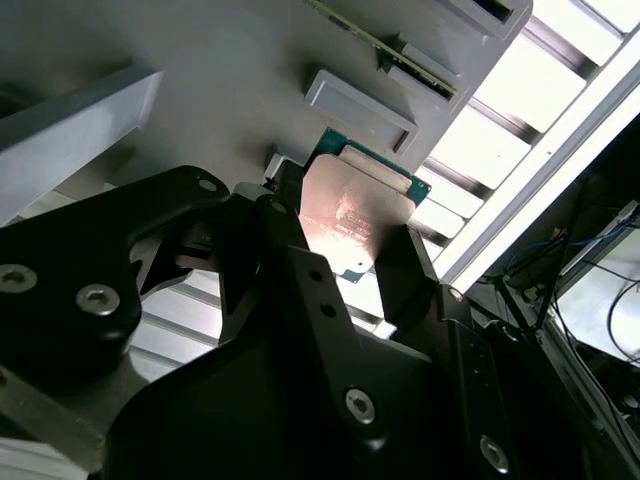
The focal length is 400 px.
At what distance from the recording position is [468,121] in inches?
8.45

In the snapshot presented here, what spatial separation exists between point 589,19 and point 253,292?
20.9cm

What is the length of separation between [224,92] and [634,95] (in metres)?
0.214

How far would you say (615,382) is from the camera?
1.511 metres

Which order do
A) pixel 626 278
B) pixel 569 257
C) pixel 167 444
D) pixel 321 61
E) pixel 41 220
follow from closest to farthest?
pixel 167 444 → pixel 41 220 → pixel 321 61 → pixel 569 257 → pixel 626 278

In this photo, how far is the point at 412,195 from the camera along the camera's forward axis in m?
0.144

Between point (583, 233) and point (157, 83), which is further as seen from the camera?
point (583, 233)

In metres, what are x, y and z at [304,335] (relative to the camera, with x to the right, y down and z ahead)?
(-0.002, 0.017, 0.071)

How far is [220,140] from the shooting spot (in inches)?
8.43

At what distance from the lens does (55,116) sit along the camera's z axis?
0.413ft

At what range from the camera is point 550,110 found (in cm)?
21.2

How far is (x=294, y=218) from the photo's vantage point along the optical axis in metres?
0.112

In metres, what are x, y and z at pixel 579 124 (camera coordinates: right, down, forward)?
(0.144, -0.062, 0.216)

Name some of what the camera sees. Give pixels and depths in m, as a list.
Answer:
- small raised block [360, 111]: 0.195 m
- grey fixture plate [201, 81]: 0.198 m
- cpu [355, 214]: 0.147 m

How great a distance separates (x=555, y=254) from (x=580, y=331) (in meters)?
0.304

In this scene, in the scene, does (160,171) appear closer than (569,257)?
Yes

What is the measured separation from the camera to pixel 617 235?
1.080 metres

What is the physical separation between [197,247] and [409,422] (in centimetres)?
7.0
